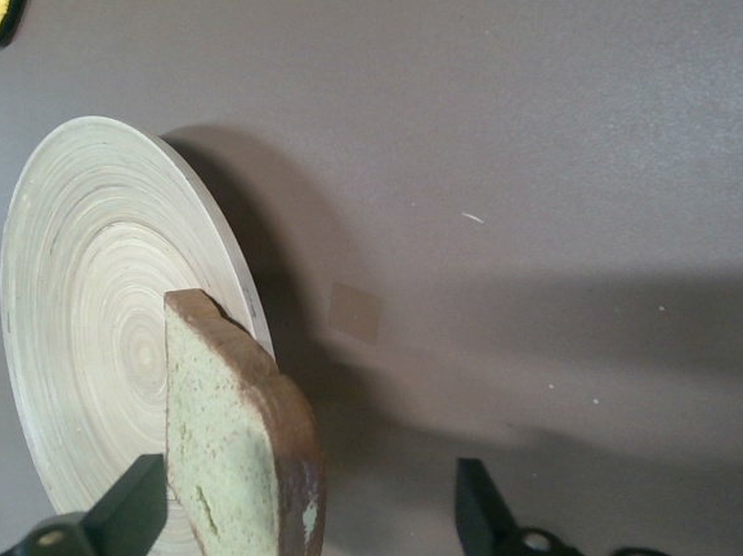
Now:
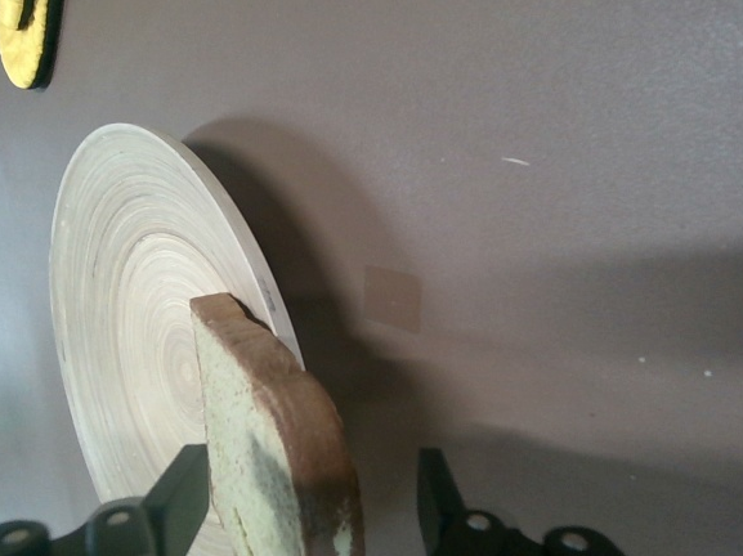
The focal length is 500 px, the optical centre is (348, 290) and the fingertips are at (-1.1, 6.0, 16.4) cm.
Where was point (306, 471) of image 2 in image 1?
[286, 460]
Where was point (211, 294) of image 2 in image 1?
[184, 289]
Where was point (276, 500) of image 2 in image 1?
[251, 481]
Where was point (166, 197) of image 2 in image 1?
[146, 192]
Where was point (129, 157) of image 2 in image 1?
[111, 149]
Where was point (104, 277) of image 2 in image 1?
[64, 255]
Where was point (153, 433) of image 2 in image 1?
[101, 409]
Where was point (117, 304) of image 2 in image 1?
[74, 282]
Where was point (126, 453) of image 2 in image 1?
[70, 428]
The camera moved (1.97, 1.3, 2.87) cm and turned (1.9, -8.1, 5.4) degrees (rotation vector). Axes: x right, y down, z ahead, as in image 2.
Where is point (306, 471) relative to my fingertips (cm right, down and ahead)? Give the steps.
In image 1: (286, 460)
Lens distortion: small
Without the rotation = (286, 460) rotated by (-1.9, 8.1, -5.4) degrees = (374, 480)
Shift in x = 374 - 306 = 68 px
Pixels from centre = 374 - 348 = 26 px
Depth = (focal length * move right - pixels from centre * move ahead) / shift = (500 * 1.97 - 26 * 2.87) / 68 = (985 - 74.62) / 68 = 910.38 / 68 = 13.4 cm
Right of the camera = (x - centre x) * depth / focal length = (306 - 348) * 13.4 / 500 = -1.1 cm
Down from the camera = (y - centre y) * depth / focal length = (471 - 290) * 13.4 / 500 = 4.9 cm
From the fingertips = (right, down, depth) - fingertips = (-1.1, 4.9, 13.4) - (-1.1, 6.0, 16.4) = (0.0, -1.1, -3.0) cm
Is that point where the fingertips would close? maybe
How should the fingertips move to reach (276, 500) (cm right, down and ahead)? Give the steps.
In image 1: (251, 481)
Lens distortion: small
Without the rotation = (251, 481) rotated by (-1.9, 8.1, -5.4) degrees = (341, 502)
Shift in x = 341 - 276 = 65 px
Pixels from centre = 341 - 348 = -7 px
Depth = (focal length * move right - pixels from centre * move ahead) / shift = (500 * 1.97 - (-7) * 2.87) / 65 = (985 - (-20.09)) / 65 = 1005.09 / 65 = 15.5 cm
Right of the camera = (x - centre x) * depth / focal length = (276 - 348) * 15.5 / 500 = -2.2 cm
Down from the camera = (y - centre y) * depth / focal length = (500 - 290) * 15.5 / 500 = 6.5 cm
From the fingertips = (right, down, depth) - fingertips = (-2.2, 6.5, 15.5) - (-1.1, 6.0, 16.4) = (-1.1, 0.5, -0.9) cm
Is that point where the fingertips would close? yes
